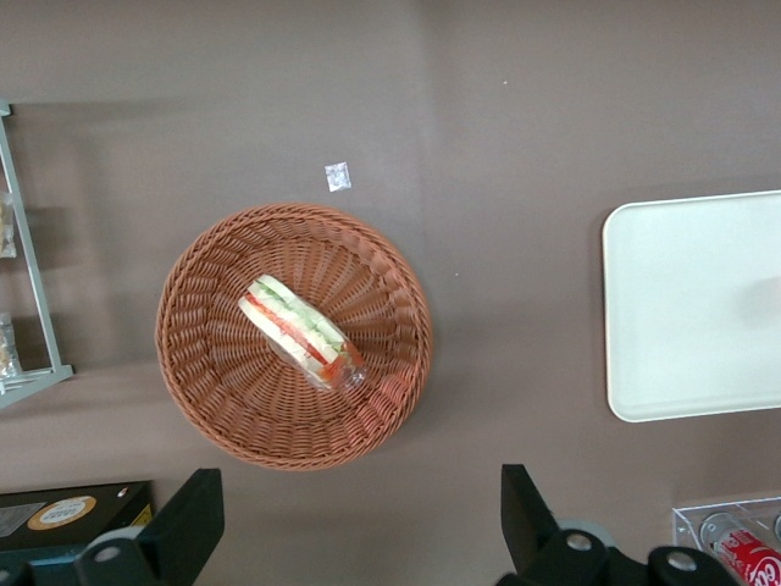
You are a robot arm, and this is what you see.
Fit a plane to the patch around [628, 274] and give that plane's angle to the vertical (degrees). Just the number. 90
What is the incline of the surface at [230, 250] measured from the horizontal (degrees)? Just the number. 62
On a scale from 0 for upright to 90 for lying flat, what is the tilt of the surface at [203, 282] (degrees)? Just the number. 29
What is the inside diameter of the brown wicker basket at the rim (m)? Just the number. 0.273
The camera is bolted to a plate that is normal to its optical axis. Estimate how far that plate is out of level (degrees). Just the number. 7
